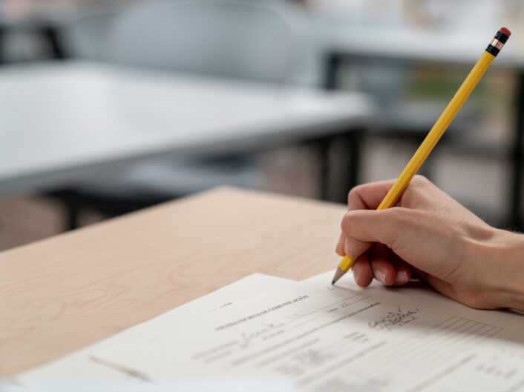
real length of the yellow pencil at column 434, row 134 = 198 mm.
width across the yellow pencil at column 434, row 134 = 6 mm.
